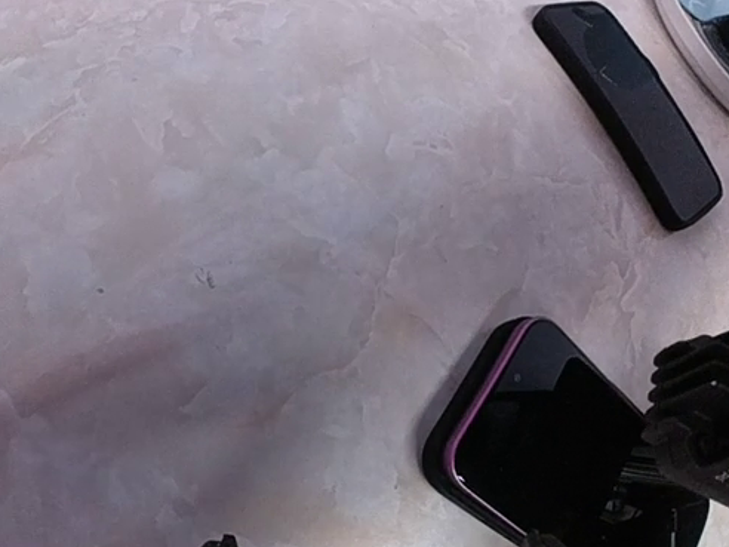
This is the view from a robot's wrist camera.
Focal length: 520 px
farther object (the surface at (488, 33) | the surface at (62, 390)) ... surface at (488, 33)
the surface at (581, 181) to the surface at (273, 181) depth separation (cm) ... 6
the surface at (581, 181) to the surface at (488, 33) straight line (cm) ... 9
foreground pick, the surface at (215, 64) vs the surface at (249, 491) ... surface at (249, 491)
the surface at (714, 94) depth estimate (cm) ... 33
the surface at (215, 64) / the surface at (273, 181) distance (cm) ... 6
